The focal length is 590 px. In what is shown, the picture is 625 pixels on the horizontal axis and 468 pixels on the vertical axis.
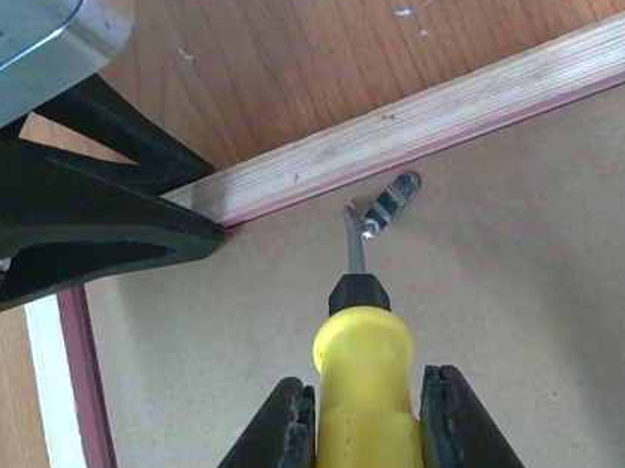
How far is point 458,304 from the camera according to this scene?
0.548 ft

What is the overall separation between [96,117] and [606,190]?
0.464ft

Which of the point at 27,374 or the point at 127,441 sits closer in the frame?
the point at 127,441

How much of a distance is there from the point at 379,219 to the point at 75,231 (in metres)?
0.083

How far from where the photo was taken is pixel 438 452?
0.068 meters

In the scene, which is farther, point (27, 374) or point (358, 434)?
point (27, 374)

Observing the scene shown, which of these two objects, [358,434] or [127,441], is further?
[127,441]

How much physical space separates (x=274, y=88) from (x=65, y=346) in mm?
116

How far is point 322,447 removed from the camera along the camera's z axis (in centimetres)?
6.9

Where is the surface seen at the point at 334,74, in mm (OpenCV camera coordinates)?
(7, -54, 193)

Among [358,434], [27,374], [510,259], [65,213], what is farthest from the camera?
[27,374]

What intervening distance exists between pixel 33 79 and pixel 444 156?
116 mm

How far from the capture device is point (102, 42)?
88 mm

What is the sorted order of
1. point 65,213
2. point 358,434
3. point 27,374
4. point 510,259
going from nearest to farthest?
1. point 358,434
2. point 65,213
3. point 510,259
4. point 27,374

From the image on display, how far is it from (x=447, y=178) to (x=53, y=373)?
0.152 meters

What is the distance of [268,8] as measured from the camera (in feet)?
0.670

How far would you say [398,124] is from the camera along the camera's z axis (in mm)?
176

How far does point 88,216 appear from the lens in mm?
145

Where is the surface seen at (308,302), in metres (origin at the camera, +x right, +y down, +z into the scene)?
(-0.001, 0.021, 0.185)

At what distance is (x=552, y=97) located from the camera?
162 millimetres

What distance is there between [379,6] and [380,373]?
0.446ft

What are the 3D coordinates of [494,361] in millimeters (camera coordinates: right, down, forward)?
(51, 35, 162)

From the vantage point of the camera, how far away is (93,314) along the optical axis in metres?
0.220
